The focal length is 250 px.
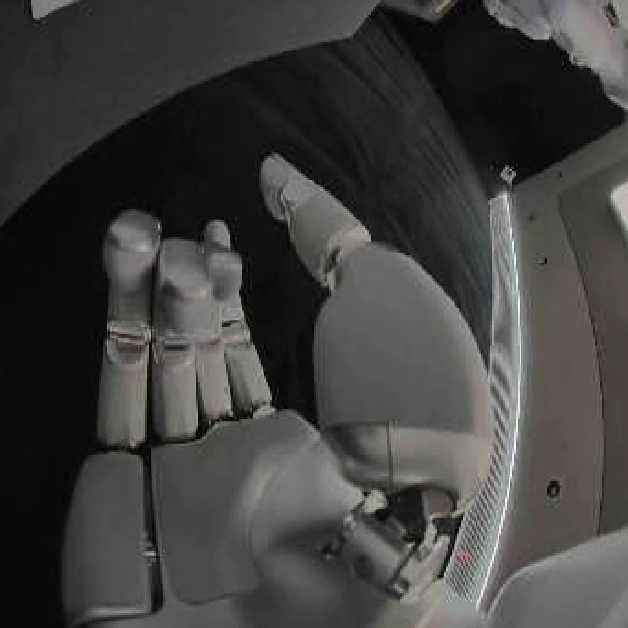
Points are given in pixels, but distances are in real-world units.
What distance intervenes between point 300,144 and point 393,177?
622mm

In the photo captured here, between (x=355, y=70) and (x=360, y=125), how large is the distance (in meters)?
0.442

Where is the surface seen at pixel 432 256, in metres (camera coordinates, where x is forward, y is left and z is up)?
(1.361, -0.701, 0.252)

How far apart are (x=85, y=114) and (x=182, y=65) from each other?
133 millimetres

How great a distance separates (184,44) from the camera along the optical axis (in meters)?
0.183

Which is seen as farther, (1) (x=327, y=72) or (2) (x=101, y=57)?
(1) (x=327, y=72)

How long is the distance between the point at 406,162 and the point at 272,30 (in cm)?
131.5

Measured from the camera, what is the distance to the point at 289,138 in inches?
33.54

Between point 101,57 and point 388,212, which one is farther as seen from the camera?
point 388,212

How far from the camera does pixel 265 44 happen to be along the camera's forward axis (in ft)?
1.036

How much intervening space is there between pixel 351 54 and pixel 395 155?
2.184ft

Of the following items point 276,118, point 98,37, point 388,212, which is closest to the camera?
point 98,37

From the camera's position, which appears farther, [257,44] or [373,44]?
[373,44]

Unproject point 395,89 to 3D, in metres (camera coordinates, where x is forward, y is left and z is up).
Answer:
(1.549, -0.689, 1.356)

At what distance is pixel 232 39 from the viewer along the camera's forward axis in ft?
0.790

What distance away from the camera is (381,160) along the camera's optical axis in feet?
3.938

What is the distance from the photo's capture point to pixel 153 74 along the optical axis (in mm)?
181

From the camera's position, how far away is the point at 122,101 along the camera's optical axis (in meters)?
0.172

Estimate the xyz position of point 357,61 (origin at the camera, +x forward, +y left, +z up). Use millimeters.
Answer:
(1297, -343, 1329)

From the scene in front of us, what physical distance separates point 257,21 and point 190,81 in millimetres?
126

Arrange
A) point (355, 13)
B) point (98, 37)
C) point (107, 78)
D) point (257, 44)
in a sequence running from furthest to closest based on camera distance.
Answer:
1. point (355, 13)
2. point (257, 44)
3. point (107, 78)
4. point (98, 37)

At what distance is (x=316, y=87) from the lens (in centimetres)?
100.3

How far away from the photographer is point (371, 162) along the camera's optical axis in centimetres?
114.9
